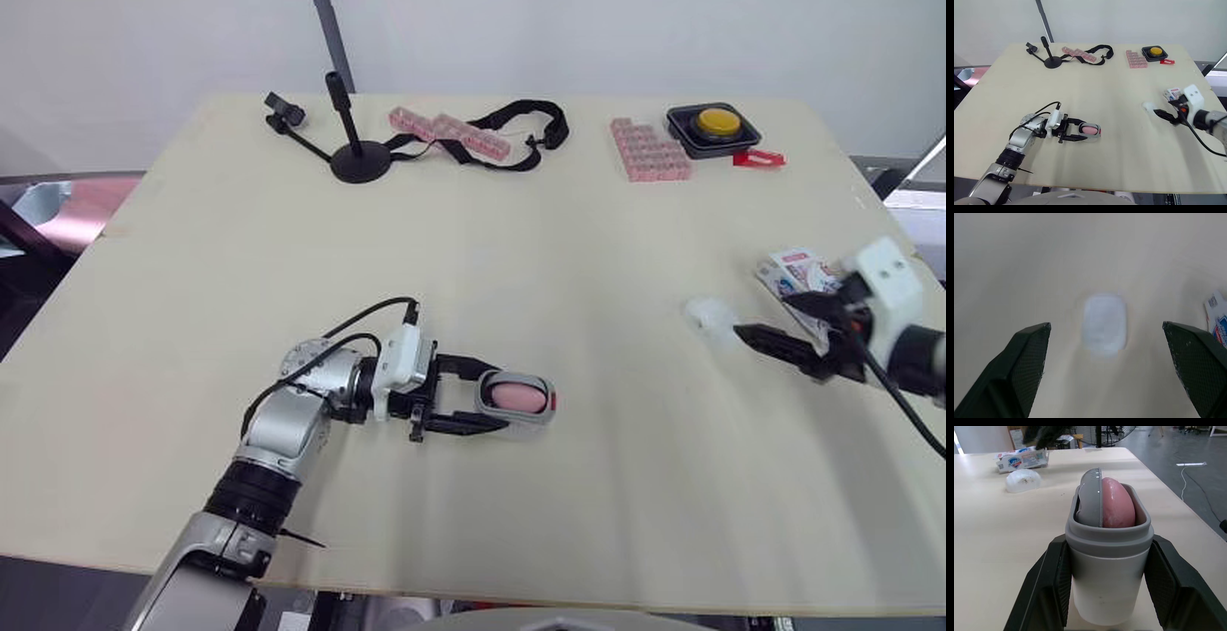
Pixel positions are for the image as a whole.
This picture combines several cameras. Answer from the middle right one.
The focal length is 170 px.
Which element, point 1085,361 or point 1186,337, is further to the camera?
point 1085,361

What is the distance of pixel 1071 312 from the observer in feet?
0.452

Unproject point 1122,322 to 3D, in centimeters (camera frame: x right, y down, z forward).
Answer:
(2.4, 0.4, 12.8)

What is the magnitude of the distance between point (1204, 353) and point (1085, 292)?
0.103m

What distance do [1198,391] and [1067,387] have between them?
7.8cm

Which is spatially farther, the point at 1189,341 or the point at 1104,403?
the point at 1104,403

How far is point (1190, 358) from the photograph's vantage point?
7.3 cm

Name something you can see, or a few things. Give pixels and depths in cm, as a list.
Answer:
- lid (1105,322): 13.0 cm
- pack (1218,319): 12.5 cm

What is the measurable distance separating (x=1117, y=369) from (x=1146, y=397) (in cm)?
2.4

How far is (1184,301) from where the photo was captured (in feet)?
0.440

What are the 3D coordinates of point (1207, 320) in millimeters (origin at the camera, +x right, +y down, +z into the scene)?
(88, 3, 126)

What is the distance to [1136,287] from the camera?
0.470ft

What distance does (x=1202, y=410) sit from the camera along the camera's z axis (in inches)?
2.62

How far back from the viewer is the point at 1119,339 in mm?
123

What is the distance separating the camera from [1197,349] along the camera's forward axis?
0.068m

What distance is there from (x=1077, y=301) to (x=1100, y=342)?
4.2cm

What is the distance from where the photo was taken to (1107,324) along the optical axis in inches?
5.08
